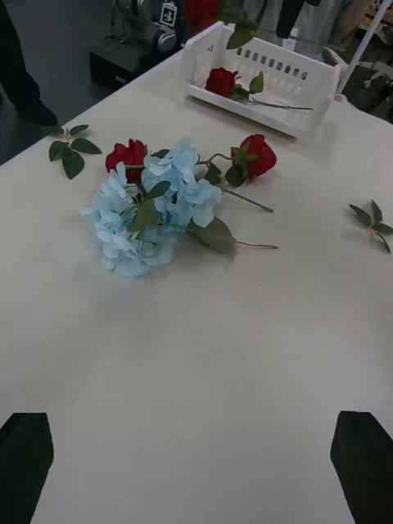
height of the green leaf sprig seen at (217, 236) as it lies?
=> 0.022 meters.
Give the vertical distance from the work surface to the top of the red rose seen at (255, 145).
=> 0.072 meters.
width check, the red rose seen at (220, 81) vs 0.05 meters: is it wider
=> Yes.
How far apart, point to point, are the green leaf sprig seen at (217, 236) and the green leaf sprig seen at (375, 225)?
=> 0.356 meters.
